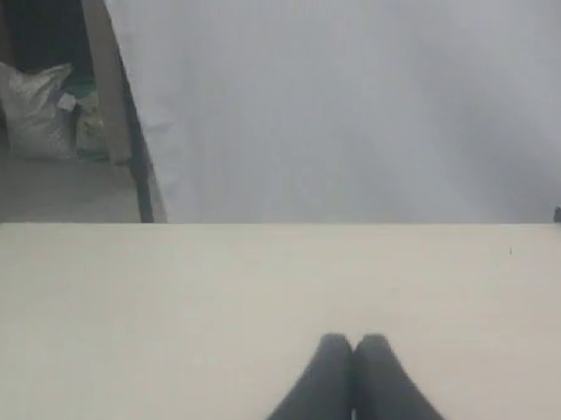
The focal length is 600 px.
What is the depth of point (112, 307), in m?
0.551
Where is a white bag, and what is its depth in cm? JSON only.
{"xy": [38, 131], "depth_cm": 200.7}
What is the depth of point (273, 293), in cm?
57.5
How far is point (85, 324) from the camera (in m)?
0.525
